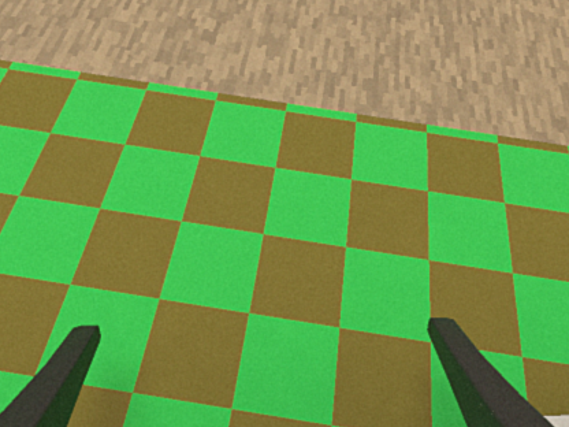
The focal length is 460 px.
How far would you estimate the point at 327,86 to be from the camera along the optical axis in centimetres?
122.8

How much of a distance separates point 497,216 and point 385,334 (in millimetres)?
57

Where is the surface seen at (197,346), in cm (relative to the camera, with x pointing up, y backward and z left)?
(-3.6, -12.2, 2.3)

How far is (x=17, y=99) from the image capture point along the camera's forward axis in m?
0.162

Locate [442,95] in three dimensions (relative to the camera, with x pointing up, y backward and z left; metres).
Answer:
(0.310, -1.244, -0.416)

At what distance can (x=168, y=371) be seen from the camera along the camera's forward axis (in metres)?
0.119

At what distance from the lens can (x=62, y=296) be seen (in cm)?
12.7

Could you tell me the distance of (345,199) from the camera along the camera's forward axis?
150 mm

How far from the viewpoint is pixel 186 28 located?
130.6 centimetres

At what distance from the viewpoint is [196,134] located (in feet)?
0.523

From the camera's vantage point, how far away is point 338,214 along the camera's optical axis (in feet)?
0.483

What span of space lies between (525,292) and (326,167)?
7.2 cm

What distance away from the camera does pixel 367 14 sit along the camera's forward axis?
4.570ft

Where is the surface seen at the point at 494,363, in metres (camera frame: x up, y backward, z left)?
(-0.041, -0.126, -0.057)
